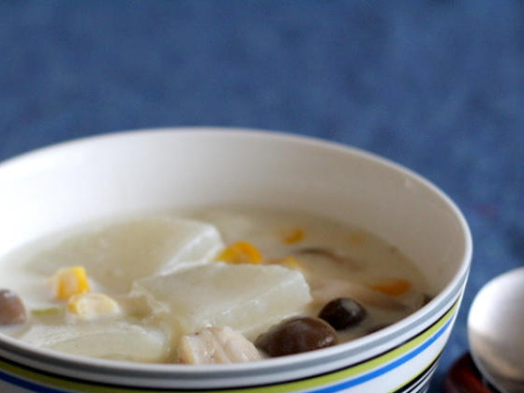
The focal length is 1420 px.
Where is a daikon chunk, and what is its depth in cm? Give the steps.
Position in the image: (133, 249)
Opposite edges: (28, 264), (221, 240)
Size in the image = sqrt((221 - 28)^2 + (264 - 240)^2) = 194 px
Physical size ≈ 5.2 cm
Distance = focal length * physical size / size in the image = 1420 * 5.2 / 194 = 38.1 cm
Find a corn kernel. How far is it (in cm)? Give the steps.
Position in the image: (92, 305)
Opposite edges: (67, 304), (119, 307)
Size in the image = sqrt((119 - 67)^2 + (307 - 304)^2) = 52 px
Physical size ≈ 1.2 cm
Distance = focal length * physical size / size in the image = 1420 * 1.2 / 52 = 32.8 cm
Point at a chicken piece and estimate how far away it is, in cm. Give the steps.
Position in the image: (217, 347)
Opposite edges: (178, 347), (259, 351)
Size in the image = sqrt((259 - 178)^2 + (351 - 347)^2) = 81 px
Physical size ≈ 1.8 cm
Distance = focal length * physical size / size in the image = 1420 * 1.8 / 81 = 31.6 cm
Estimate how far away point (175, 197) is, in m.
0.417
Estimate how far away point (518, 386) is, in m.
0.357
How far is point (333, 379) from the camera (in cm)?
29.0
